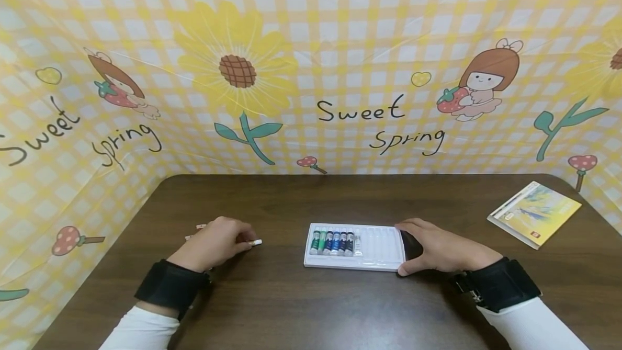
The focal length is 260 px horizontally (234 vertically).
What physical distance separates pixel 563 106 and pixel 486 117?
0.138 meters

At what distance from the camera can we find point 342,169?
0.633 m

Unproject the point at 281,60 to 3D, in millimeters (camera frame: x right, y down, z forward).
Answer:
(-44, -191, 385)

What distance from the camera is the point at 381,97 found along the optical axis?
433mm

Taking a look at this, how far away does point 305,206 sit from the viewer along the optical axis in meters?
0.576

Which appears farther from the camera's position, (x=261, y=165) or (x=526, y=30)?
(x=261, y=165)

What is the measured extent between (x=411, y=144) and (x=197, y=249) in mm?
458

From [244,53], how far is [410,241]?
462mm

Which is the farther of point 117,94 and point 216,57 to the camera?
point 117,94

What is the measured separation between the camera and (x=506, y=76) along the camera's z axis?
403 millimetres

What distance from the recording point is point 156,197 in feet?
2.109

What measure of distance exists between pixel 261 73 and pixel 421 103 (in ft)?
0.919

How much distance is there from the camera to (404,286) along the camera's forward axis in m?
0.419

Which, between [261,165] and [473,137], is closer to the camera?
[473,137]

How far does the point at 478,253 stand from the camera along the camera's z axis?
337mm

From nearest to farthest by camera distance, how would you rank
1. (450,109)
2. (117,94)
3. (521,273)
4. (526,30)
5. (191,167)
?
(521,273) → (526,30) → (450,109) → (117,94) → (191,167)

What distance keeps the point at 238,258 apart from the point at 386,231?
0.290 m

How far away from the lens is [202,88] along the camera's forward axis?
444mm

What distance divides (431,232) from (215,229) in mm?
351

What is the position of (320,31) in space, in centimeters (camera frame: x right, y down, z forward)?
(1.4, -21.8, 34.6)

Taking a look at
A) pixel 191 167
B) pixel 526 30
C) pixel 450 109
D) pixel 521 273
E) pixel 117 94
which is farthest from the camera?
pixel 191 167

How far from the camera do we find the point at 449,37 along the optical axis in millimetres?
353

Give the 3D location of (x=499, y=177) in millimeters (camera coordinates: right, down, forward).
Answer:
(476, 8, 610)
